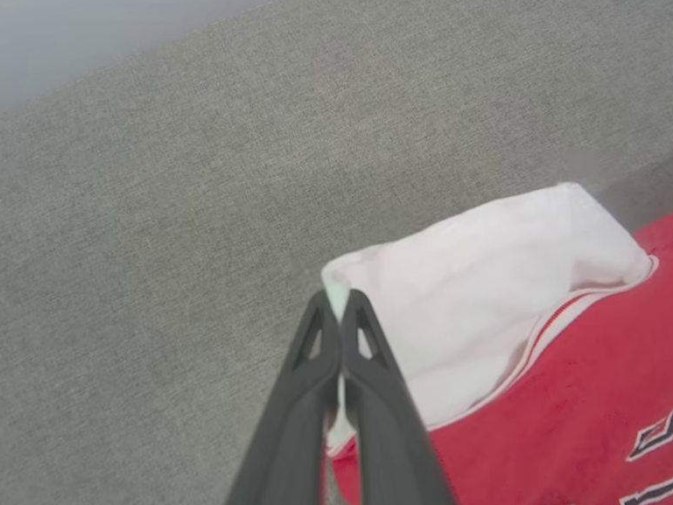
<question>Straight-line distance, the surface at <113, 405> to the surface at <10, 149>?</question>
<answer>15.5 centimetres</answer>
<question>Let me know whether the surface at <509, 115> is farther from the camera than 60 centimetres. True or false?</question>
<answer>False</answer>
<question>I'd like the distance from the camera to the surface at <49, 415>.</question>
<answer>21.4 centimetres</answer>
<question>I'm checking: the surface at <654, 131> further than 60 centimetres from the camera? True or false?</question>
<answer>False</answer>
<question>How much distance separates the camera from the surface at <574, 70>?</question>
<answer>24.3 centimetres</answer>
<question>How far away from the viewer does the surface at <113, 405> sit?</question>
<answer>21.4 centimetres</answer>
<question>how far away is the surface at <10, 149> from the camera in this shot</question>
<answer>23.9 centimetres</answer>
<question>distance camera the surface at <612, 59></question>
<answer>24.5 centimetres</answer>
